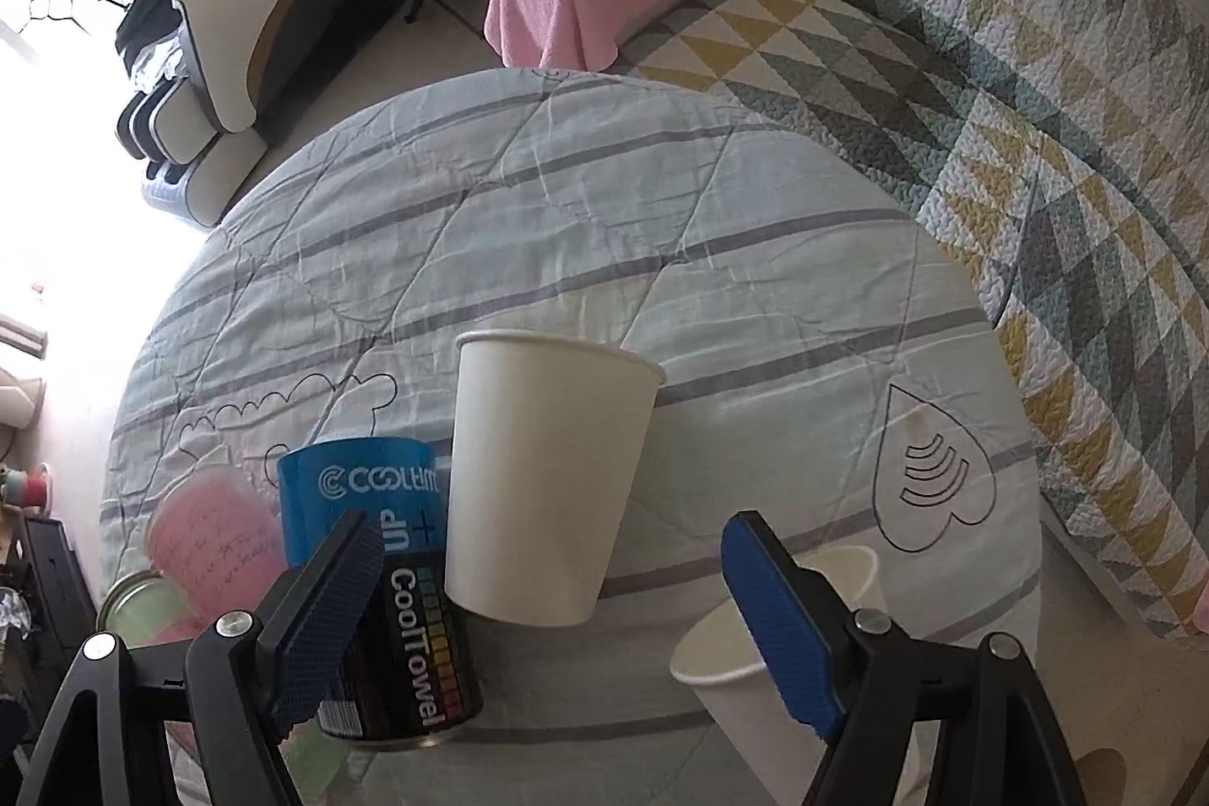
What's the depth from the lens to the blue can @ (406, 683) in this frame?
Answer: 14.6 cm.
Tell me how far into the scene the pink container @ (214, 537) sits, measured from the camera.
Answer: 17.8 cm.
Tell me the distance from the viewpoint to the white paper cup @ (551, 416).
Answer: 15.3 cm.
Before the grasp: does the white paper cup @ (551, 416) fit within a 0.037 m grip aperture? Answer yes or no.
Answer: No.
